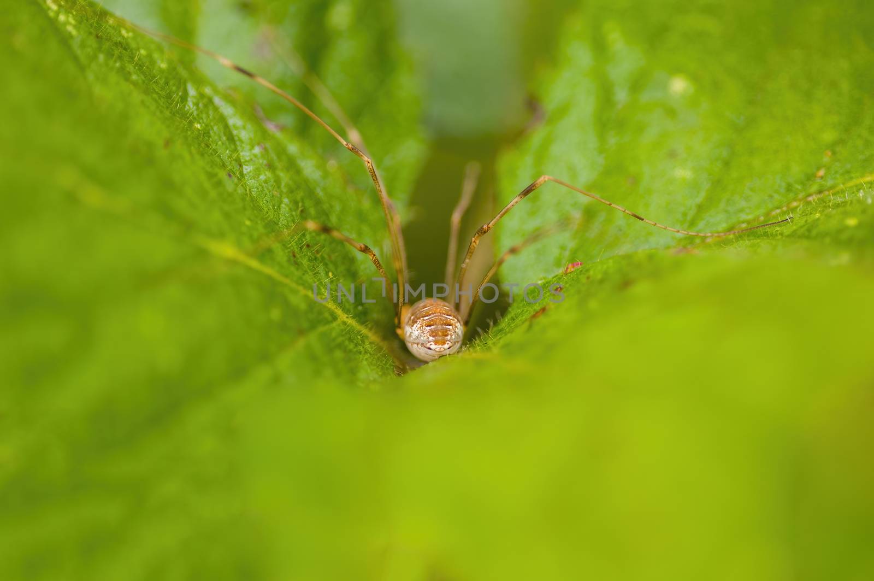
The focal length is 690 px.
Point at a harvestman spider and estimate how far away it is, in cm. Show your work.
Position in the image: (420, 316)
Edges: (116, 17), (767, 227)
Size in the image = sqrt((767 - 116)**2 + (227 - 17)**2) = 684 px
Real size ~ 3.9 cm
Distance = focal length * real size / size in the image = 690 * 3.9 / 684 = 3.9 cm
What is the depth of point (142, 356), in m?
0.020
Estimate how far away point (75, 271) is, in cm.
1.9
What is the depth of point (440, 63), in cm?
4.9
